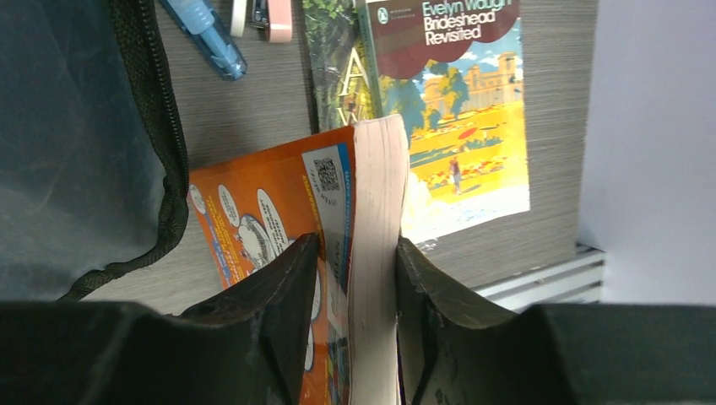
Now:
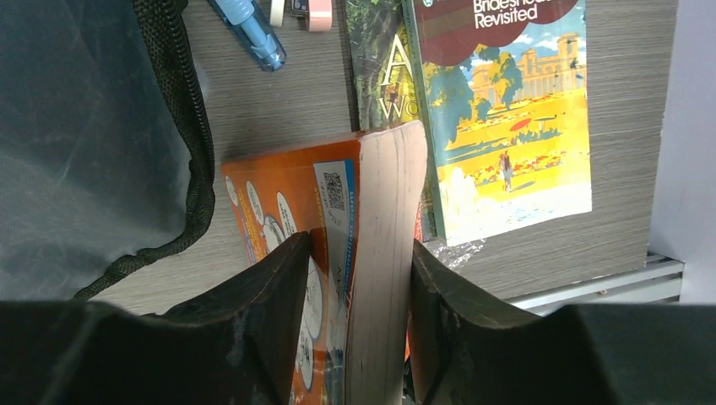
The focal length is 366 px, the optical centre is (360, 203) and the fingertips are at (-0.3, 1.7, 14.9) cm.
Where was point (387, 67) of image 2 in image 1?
[346, 78]
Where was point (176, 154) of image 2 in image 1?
[149, 171]
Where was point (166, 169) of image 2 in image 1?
[140, 186]
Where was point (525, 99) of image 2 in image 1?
[471, 110]
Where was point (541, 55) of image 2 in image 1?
[484, 70]
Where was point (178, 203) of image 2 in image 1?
[150, 218]
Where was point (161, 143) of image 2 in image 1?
[136, 161]
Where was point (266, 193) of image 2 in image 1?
[243, 193]
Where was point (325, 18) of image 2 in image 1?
[285, 30]
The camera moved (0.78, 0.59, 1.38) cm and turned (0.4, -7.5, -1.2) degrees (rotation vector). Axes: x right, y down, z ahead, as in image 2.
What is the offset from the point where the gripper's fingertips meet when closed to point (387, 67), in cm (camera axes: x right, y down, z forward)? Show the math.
Same point in image 1: (346, 78)
Lens distortion: small
With the camera's turn undone = (346, 78) rotated by (-0.4, 7.5, 1.2) degrees = (397, 81)
Shift in y = 81 - 67 = 14 px
Pixels from centre = 81 - 203 = -122 px
Depth = (focal length × move down - pixels from centre × move ahead) / shift = (366 × 0.59 - (-122) × 1.38) / 14 = (215.94 - (-168.36)) / 14 = 384.3 / 14 = 27.4 cm
Right of the camera = (x - centre x) × depth / focal length = (387 - 360) × 27.4 / 366 = 2.0 cm
Down from the camera = (y - centre y) × depth / focal length = (67 - 203) × 27.4 / 366 = -10.2 cm
Offset = (right, down, depth) - fingertips = (2.0, -10.2, 27.4) - (-0.3, 1.7, 14.9) = (2.3, -11.9, 12.5) cm
Between the fingers? no
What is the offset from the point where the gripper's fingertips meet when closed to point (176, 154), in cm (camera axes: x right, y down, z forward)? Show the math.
Same point in image 1: (149, 171)
Lens distortion: small
With the camera's turn undone = (149, 171) rotated by (-0.4, 7.5, 1.2) degrees = (209, 172)
Shift in x = 209 - 176 = 33 px
Pixels from centre = 209 - 360 = -151 px
Depth = (focal length × move right - pixels from centre × move ahead) / shift = (366 × 0.78 - (-151) × 1.38) / 33 = (285.48 - (-208.38)) / 33 = 493.86 / 33 = 15.0 cm
Right of the camera = (x - centre x) × depth / focal length = (176 - 360) × 15.0 / 366 = -7.5 cm
Down from the camera = (y - centre y) × depth / focal length = (154 - 203) × 15.0 / 366 = -2.0 cm
Offset = (right, down, depth) - fingertips = (-7.5, -2.0, 15.0) - (-0.3, 1.7, 14.9) = (-7.2, -3.7, 0.1) cm
Between the fingers? no
